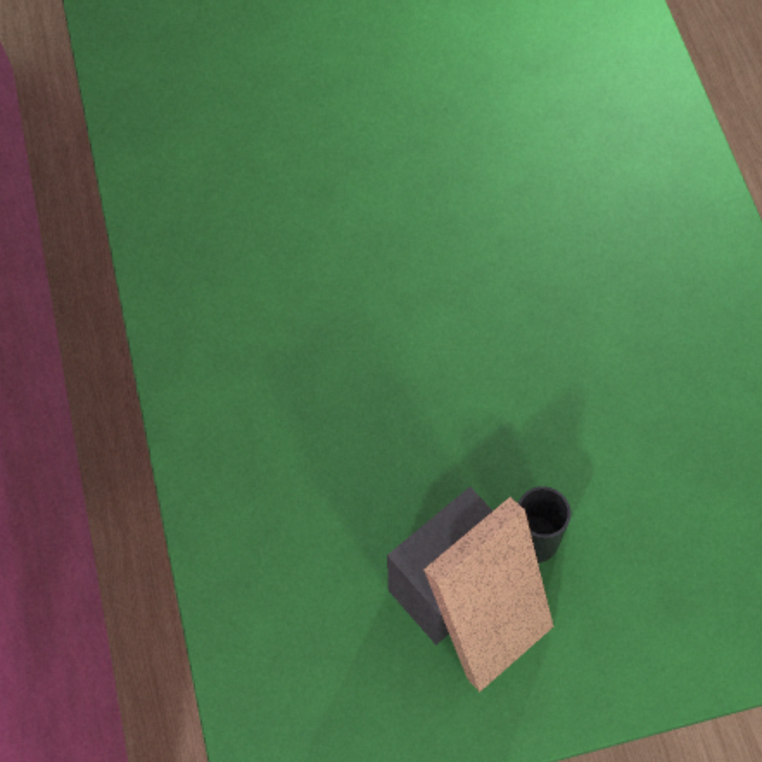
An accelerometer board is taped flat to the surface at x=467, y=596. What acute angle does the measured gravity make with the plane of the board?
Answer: 19 degrees.
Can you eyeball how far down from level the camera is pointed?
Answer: 66 degrees.
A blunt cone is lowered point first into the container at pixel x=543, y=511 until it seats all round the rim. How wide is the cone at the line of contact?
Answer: 1.8 inches.
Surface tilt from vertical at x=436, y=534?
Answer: 90 degrees.
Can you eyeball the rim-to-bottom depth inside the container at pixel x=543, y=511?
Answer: 3.3 inches.
